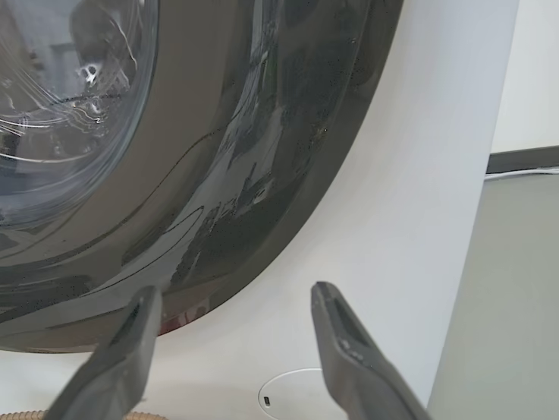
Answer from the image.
The distance between the lens and the spot at pixel <382, 210> is 238 mm.
From where the picture was taken, the spot at pixel <269, 154> is about 185 mm away.
The scene depth at the spot at pixel <281, 200> is 198 mm.
